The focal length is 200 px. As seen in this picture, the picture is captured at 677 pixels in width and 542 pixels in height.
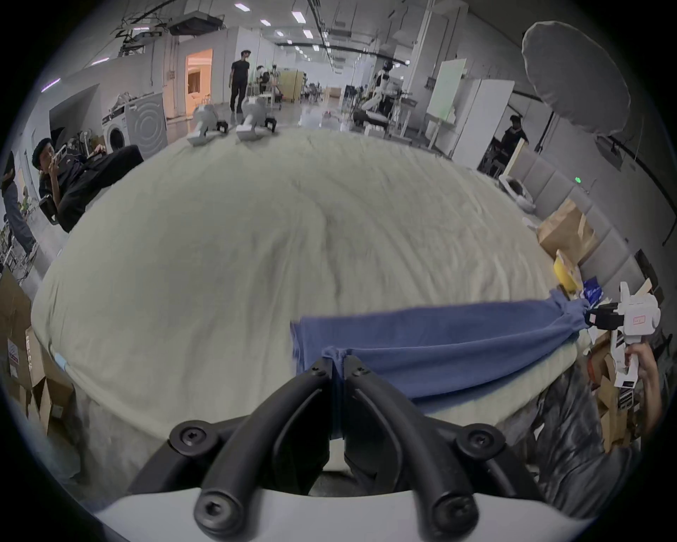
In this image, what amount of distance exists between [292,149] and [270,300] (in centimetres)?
54.6

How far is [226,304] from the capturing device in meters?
0.206

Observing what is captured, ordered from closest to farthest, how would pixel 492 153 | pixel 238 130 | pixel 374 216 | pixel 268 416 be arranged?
pixel 268 416 < pixel 374 216 < pixel 238 130 < pixel 492 153

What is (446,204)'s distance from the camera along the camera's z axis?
0.483 m

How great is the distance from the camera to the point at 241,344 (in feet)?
0.597

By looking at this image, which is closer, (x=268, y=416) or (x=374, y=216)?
(x=268, y=416)

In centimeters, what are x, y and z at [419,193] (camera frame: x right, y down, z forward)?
(21.9, -21.3, 48.6)

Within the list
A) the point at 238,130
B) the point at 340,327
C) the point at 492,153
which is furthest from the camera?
the point at 492,153

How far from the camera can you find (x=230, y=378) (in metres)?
0.158

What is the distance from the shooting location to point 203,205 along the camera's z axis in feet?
1.021

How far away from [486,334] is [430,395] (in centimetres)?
13.2

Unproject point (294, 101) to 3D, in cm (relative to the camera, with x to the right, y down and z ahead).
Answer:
(-137.1, -532.4, 469.1)

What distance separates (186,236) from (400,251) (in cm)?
34.8

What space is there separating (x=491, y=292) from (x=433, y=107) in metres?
4.691

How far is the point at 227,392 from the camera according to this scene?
0.488 ft

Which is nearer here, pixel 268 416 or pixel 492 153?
pixel 268 416

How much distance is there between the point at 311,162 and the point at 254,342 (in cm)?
48.6

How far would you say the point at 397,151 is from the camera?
2.473 feet

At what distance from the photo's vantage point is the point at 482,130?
77.82 inches

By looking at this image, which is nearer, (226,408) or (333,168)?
(226,408)

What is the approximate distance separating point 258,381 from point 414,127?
578.6 cm

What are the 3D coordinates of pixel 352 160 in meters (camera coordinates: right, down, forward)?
(0.043, -0.344, 0.556)

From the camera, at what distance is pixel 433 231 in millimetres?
375
